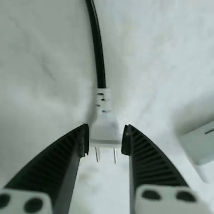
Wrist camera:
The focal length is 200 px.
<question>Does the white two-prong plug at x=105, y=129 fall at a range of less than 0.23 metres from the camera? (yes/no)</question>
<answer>Yes</answer>
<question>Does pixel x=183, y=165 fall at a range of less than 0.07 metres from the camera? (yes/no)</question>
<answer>No</answer>
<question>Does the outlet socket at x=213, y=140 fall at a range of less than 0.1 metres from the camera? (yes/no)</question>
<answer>No</answer>
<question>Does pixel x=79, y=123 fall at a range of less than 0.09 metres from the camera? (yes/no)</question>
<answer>No</answer>
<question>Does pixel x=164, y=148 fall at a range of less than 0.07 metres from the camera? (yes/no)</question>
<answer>No</answer>
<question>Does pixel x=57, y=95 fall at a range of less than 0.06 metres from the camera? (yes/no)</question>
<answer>No</answer>
